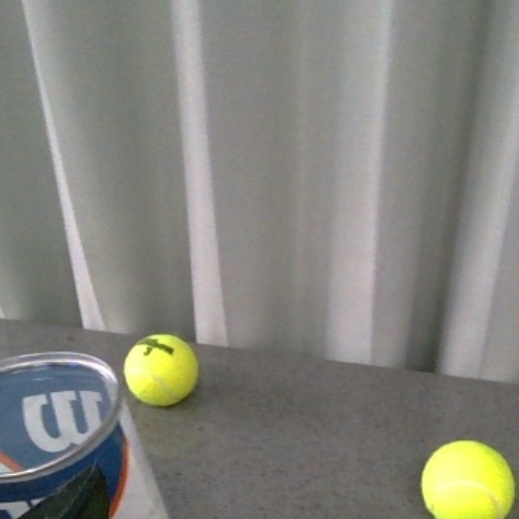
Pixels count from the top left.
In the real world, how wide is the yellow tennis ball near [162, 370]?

6.8 cm

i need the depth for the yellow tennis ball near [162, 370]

56.0 cm

